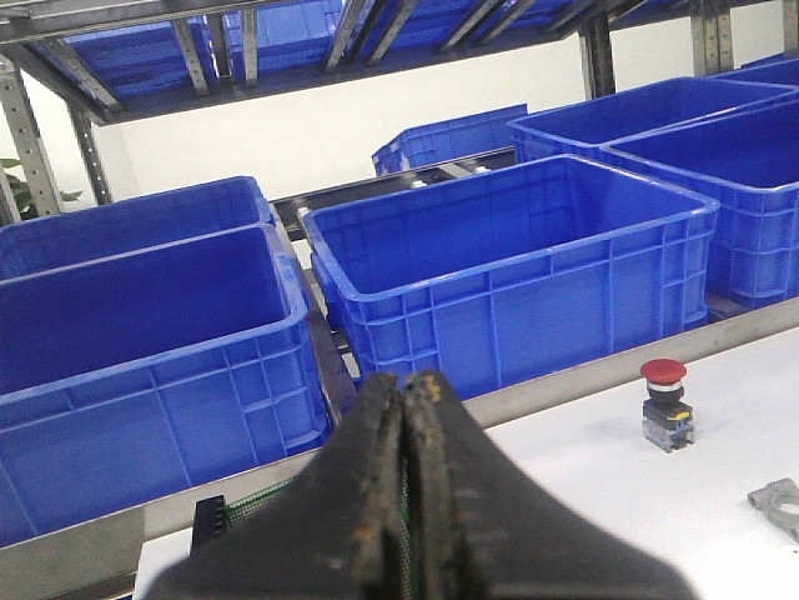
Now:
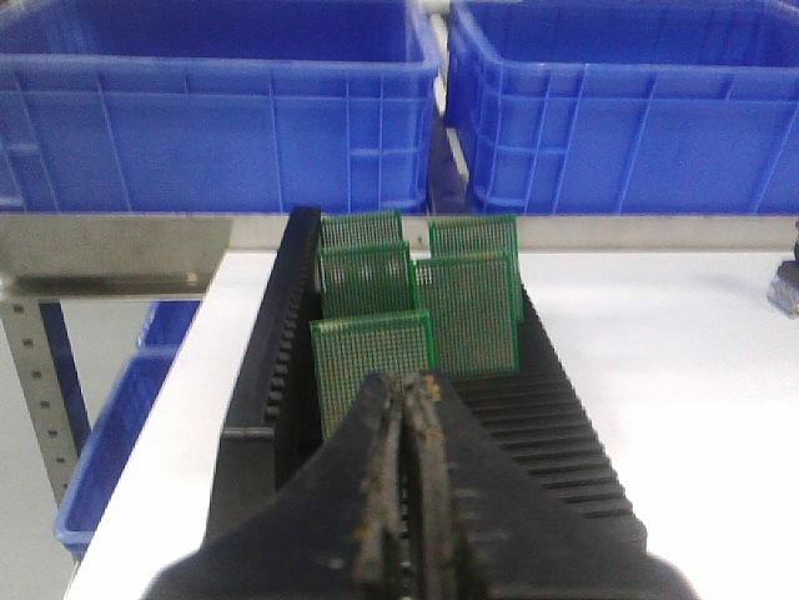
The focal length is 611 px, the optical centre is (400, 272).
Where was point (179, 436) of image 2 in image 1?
out of view
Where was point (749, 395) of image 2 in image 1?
hidden
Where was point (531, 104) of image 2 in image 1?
[394, 323]
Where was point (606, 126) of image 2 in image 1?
[463, 321]
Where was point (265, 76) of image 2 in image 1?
[146, 372]
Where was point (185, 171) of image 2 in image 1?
[85, 478]
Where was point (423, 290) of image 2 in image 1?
hidden
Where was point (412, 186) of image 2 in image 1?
[311, 419]
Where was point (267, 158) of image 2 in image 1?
[165, 439]
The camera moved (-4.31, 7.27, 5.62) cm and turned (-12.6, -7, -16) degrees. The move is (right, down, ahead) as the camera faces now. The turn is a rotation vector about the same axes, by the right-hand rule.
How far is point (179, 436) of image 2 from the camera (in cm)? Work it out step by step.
Match in image 1: out of view, so can't triangulate
Depth ≈ 35.9 cm
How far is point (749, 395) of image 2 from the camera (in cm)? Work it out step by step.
Match in image 1: hidden, so can't triangulate
Depth ≈ 41.0 cm
